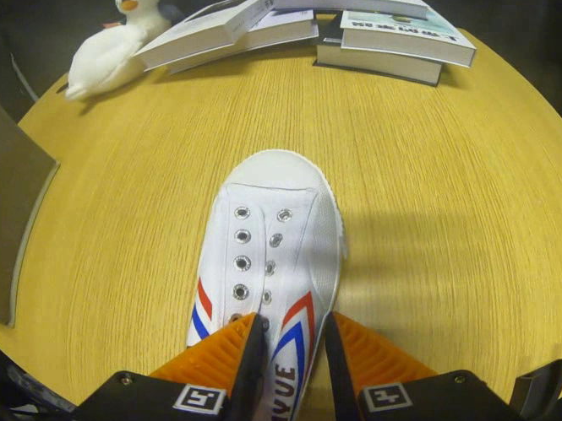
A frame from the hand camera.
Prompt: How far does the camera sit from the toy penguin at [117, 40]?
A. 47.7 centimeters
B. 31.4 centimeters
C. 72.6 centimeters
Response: B

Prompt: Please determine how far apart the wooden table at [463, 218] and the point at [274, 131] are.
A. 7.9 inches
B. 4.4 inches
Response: A

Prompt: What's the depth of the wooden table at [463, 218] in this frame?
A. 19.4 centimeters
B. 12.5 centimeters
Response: A

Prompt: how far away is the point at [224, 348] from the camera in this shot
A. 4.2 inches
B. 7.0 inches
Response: A

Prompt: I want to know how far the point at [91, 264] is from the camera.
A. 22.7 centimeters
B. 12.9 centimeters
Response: A

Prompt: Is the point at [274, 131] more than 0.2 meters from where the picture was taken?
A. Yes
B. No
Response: A

